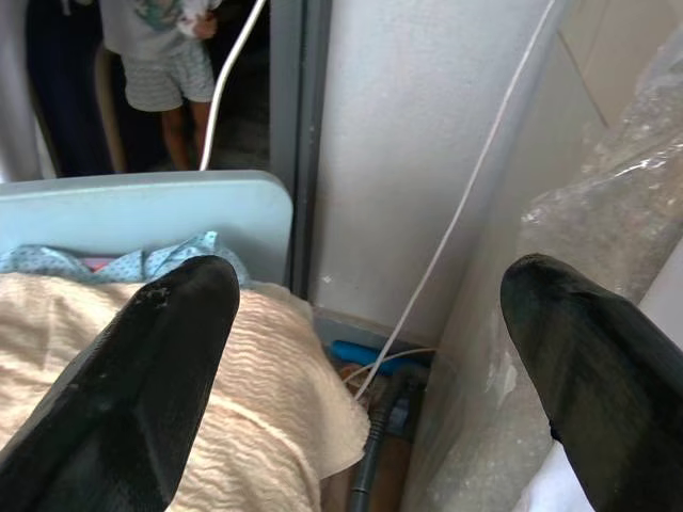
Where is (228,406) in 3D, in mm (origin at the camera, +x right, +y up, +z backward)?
(-65, -86, -244)

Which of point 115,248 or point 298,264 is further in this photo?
point 298,264

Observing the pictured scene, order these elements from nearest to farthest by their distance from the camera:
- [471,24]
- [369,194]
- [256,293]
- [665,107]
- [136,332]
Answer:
[136,332] → [665,107] → [256,293] → [471,24] → [369,194]

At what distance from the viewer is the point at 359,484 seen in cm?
80.7

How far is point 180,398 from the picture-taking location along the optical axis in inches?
2.76

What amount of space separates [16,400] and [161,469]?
25.5 cm

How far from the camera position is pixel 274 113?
0.721 m

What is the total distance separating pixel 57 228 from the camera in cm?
36.2

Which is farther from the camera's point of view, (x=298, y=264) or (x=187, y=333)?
(x=298, y=264)

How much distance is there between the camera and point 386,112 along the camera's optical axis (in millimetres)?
744

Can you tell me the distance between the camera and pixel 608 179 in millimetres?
175

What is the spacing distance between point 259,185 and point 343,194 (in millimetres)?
455

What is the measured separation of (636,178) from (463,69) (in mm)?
580

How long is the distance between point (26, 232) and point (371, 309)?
0.721 m

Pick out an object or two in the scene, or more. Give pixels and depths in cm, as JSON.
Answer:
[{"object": "cream cloth", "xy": [267, 405], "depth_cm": 25.4}]

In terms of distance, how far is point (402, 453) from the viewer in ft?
2.820

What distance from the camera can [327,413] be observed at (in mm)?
309

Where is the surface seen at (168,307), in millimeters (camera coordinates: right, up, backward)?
(-29, -9, -71)
